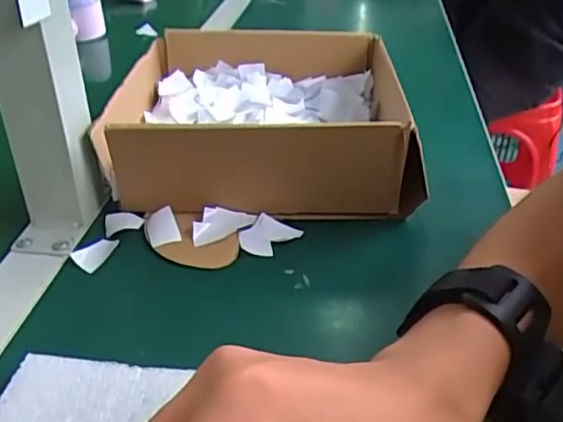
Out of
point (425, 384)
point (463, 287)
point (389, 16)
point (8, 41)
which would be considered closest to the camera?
point (425, 384)

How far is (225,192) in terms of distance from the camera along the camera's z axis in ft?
1.362

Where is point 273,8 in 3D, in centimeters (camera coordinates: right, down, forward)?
(-1.4, -35.3, 104.6)

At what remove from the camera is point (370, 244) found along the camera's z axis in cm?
41.1

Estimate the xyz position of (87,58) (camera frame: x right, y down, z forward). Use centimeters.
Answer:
(-25.0, -19.6, 77.8)

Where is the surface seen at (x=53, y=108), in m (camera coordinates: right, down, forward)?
(-0.140, -0.063, 0.371)

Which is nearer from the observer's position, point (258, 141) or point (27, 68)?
point (27, 68)

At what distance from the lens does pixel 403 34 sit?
1149 millimetres

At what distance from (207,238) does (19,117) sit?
0.140m

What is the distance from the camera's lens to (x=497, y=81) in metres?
1.255

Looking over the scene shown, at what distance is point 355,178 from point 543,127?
1.135 m

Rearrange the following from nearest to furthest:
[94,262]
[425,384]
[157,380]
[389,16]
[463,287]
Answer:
1. [425,384]
2. [463,287]
3. [157,380]
4. [94,262]
5. [389,16]

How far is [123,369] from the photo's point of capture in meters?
0.299

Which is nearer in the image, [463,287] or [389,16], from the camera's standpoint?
[463,287]

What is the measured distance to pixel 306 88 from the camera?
1.817 ft

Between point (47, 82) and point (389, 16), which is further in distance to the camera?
point (389, 16)

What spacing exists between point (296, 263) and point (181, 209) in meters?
0.096

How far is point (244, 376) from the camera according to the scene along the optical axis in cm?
18.2

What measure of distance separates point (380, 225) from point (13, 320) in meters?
0.243

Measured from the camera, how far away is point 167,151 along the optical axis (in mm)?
393

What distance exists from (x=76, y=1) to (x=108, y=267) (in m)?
0.470

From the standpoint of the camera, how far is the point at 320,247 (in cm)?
40.1

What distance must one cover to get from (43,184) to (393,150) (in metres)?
0.234
